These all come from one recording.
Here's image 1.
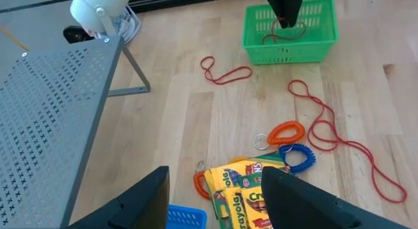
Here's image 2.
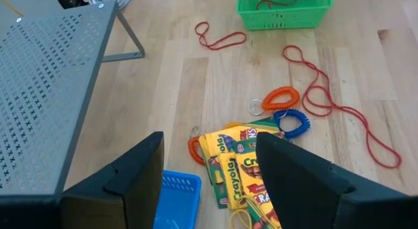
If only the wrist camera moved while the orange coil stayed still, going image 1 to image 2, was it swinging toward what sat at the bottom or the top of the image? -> The bottom
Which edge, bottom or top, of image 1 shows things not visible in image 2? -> Top
